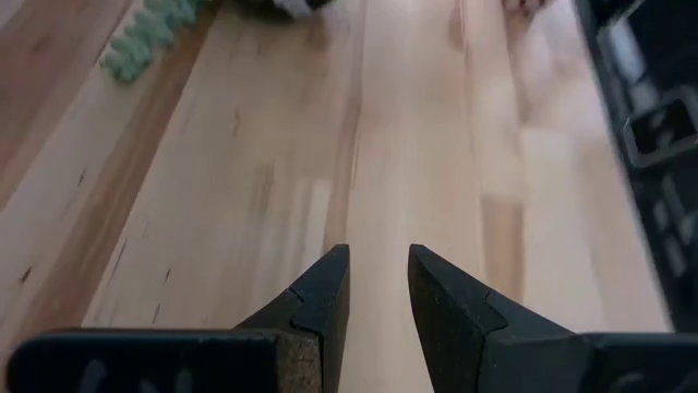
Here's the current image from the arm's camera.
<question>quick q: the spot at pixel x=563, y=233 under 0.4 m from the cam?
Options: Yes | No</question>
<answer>Yes</answer>
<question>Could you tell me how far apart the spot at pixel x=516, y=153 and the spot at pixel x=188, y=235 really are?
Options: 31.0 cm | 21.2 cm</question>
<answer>21.2 cm</answer>
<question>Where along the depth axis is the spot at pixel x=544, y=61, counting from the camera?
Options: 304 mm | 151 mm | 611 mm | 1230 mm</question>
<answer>304 mm</answer>
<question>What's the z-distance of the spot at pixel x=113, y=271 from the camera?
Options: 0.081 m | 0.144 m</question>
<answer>0.144 m</answer>
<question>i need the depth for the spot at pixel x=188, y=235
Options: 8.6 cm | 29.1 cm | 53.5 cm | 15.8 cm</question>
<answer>15.8 cm</answer>
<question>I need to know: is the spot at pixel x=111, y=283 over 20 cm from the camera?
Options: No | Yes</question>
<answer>No</answer>
